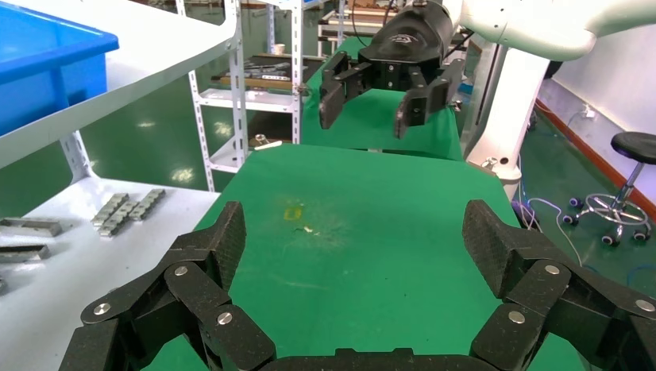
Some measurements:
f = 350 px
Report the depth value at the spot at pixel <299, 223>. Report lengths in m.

Roughly 0.638 meters.

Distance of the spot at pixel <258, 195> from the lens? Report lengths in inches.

It's roughly 27.8 inches from the lens.

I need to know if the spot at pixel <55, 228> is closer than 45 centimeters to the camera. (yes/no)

No.

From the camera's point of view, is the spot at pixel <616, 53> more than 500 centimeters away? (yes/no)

No.

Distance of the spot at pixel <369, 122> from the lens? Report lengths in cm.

Close to 131.0 centimeters.

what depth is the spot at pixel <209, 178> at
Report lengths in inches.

Around 69.0 inches.

